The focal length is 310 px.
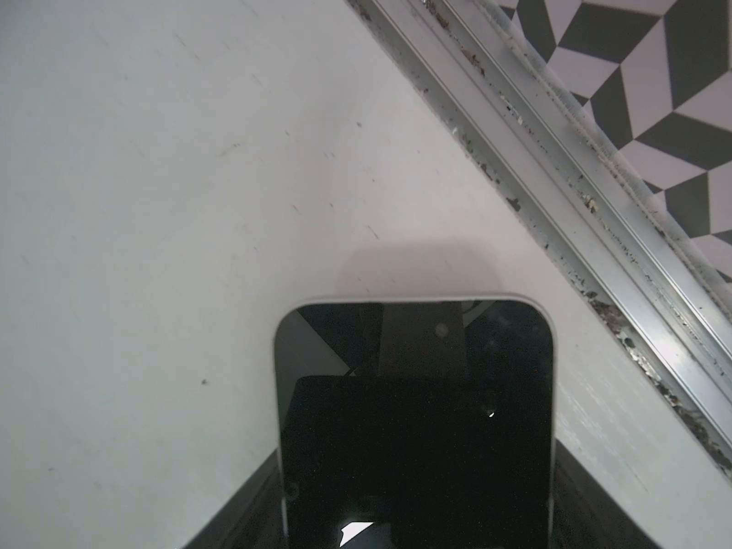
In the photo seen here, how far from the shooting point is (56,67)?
4.50 inches

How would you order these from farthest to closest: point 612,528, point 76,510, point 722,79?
1. point 76,510
2. point 722,79
3. point 612,528

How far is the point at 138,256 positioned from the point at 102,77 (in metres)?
0.055

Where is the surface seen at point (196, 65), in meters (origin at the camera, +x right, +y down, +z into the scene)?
(-0.053, -0.062, 0.108)

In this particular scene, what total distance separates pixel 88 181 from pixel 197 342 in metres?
0.059

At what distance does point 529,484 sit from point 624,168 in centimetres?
12.8

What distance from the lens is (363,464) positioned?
7.9 cm

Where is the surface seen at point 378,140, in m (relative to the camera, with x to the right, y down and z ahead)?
(0.005, -0.040, 0.100)

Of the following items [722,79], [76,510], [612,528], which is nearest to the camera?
[612,528]

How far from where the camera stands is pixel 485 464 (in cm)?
7.5

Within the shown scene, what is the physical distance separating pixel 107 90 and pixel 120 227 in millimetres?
41

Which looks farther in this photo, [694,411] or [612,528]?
[694,411]

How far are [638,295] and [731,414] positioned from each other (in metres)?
0.051

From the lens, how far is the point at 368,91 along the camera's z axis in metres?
0.102

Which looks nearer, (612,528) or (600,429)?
(612,528)

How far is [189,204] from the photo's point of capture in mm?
105

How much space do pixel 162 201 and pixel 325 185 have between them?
2.03 inches

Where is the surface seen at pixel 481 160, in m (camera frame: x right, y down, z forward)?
(0.039, -0.036, 0.100)

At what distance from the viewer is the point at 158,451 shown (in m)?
0.101

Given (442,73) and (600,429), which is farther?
(442,73)

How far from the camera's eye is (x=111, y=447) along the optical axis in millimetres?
103

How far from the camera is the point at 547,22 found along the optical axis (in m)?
0.117

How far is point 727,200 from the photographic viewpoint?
0.314 feet
